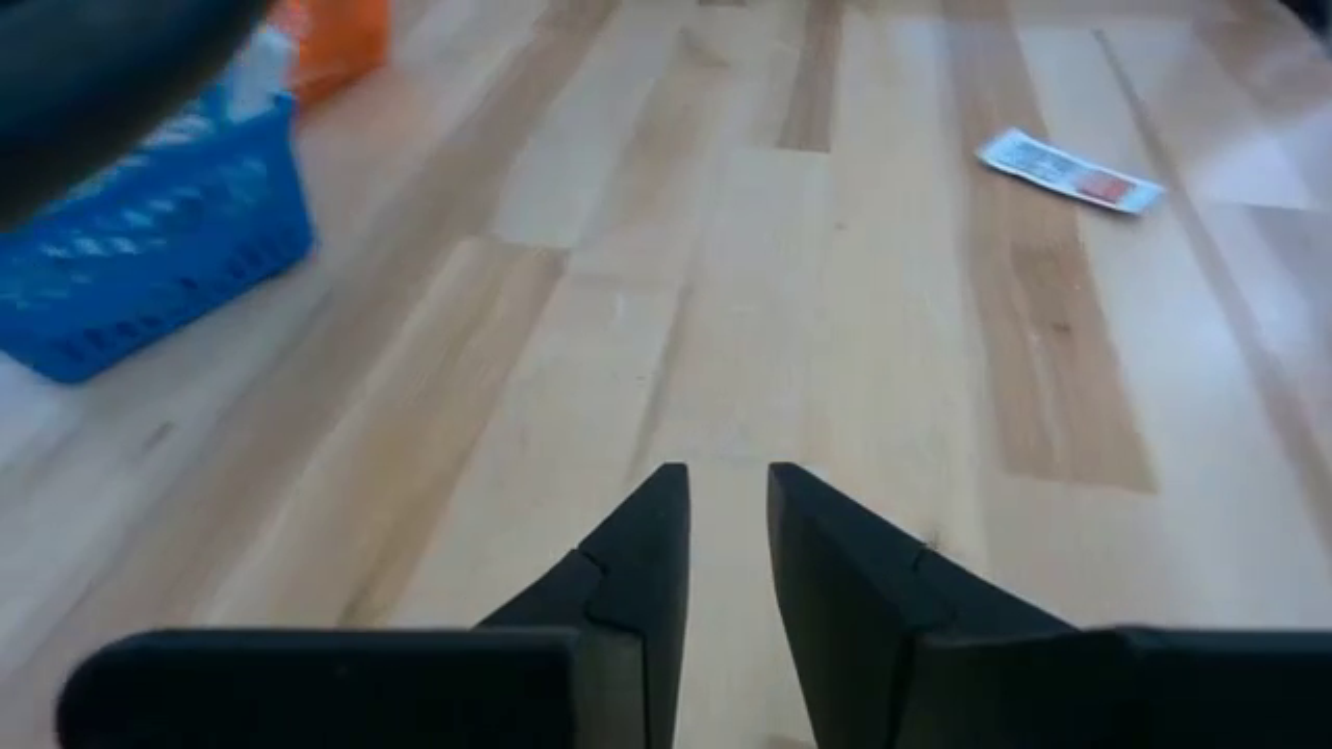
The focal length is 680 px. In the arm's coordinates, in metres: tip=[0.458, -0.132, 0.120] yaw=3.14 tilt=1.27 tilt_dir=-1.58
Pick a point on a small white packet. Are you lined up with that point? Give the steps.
Small white packet: at (1014, 152)
Spot straight below the gripper: (709, 688)
Gap right in the picture ≈ 0.135 m
Gap up in the picture ≈ 0.208 m
Picture right, in the arm's axes = (cos(yaw), sin(yaw)) = (cos(3.14), sin(3.14)) = (-1.000, 0.002)
Picture up, in the arm's axes = (-sin(yaw), cos(yaw)) = (-0.002, -1.000)
Move = gap right × picture right + gap up × picture up = 0.135 × (-1.000, 0.002) + 0.208 × (-0.002, -1.000) = (-0.135, -0.208) m
Target = tip + move = (0.458, -0.132) + (-0.135, -0.208) = (0.323, -0.340) m
Distance to move = √((-0.135)² + (-0.208)²) = 0.248 m
Lined up (within 0.02 m)? 0.248 ≥ 0.02, so no
